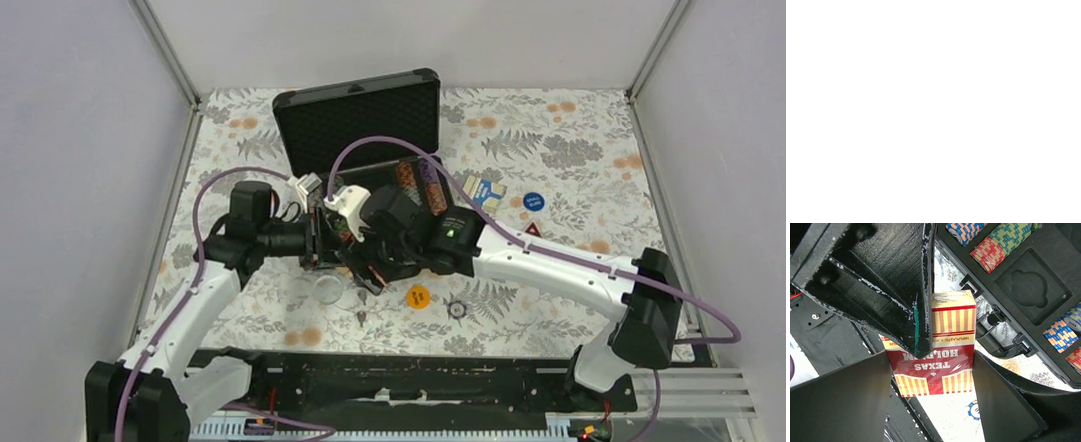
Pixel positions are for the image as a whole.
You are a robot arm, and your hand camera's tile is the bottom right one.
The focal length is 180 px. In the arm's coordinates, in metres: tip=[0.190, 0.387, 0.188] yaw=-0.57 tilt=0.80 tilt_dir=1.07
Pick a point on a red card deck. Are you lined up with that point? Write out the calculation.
Red card deck: at (953, 370)
Spot straight below the gripper: (932, 354)
Gap right in the picture ≈ 0.018 m
Gap up in the picture ≈ -0.013 m
Picture right, in the arm's axes = (cos(yaw), sin(yaw)) = (cos(-0.57), sin(-0.57)) = (0.842, -0.540)
Picture up, in the arm's axes = (-sin(yaw), cos(yaw)) = (0.540, 0.842)
Move = gap right × picture right + gap up × picture up = 0.018 × (0.842, -0.540) + (-0.013) × (0.540, 0.842) = (0.008, -0.021) m
New position = tip + move = (0.190, 0.387) + (0.008, -0.021) = (0.198, 0.366) m
Length of the move = √(0.008² + (-0.021)²) = 0.022 m
Lined up (within 0.02 m)? 0.022 ≥ 0.02, so no
